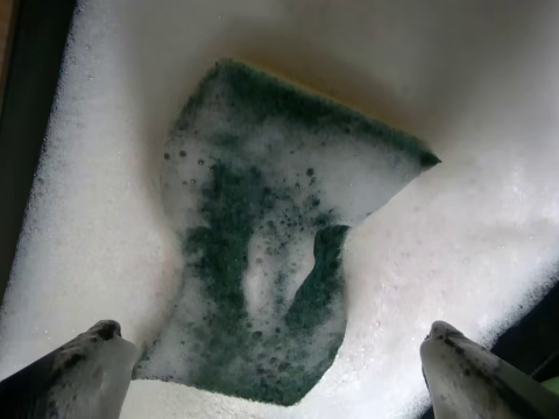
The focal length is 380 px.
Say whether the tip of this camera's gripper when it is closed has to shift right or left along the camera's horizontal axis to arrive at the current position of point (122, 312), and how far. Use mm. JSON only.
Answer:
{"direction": "left", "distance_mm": 59}

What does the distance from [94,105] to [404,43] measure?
0.096 metres

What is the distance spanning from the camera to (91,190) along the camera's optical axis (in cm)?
12.6

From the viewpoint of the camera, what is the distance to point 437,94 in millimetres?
120

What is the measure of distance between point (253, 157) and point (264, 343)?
7.5 cm

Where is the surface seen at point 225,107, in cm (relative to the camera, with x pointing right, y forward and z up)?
(-1.6, 11.5, 3.1)

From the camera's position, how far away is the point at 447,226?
0.139 metres

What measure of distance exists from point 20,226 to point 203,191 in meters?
0.067

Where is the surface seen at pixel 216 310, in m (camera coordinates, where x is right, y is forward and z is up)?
(-0.024, 0.140, -0.038)

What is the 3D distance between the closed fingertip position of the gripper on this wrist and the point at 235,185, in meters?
0.052

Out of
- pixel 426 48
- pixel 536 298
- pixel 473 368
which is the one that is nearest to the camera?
pixel 473 368

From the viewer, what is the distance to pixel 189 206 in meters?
0.128

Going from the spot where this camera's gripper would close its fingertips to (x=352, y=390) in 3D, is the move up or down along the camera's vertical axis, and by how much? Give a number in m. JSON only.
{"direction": "down", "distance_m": 0.048}

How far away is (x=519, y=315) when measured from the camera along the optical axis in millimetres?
162

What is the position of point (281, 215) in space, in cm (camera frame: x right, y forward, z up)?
(0.1, 13.0, -0.2)

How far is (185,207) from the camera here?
128 millimetres

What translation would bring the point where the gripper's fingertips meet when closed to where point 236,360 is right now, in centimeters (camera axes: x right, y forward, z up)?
(-1.5, 5.6, -2.6)

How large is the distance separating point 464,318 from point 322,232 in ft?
0.254

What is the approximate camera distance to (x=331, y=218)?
0.134 meters

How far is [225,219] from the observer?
0.128 m

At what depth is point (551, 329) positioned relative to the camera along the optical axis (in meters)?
0.167

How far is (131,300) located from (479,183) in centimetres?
13.5

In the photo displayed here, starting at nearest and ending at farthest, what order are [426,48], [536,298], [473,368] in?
[473,368], [426,48], [536,298]

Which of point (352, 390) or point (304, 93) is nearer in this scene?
point (304, 93)

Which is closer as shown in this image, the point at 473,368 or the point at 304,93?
the point at 473,368

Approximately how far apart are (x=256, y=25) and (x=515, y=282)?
0.139m
